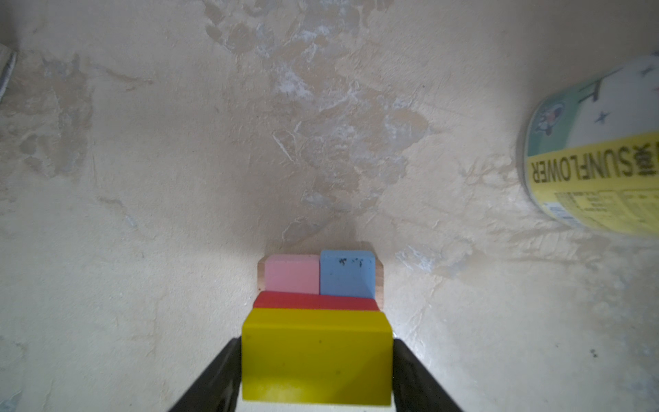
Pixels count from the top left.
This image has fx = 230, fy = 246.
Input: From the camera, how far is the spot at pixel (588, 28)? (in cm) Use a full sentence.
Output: The camera is separated from the spot at pixel (588, 28) by 14.0 centimetres.
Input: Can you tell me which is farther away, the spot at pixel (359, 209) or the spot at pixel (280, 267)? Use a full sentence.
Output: Seen from the camera, of the spot at pixel (359, 209) and the spot at pixel (280, 267) the further one is the spot at pixel (359, 209).
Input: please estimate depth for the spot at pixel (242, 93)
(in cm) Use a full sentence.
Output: The distance between the lens and the spot at pixel (242, 93) is 15.3 centimetres.
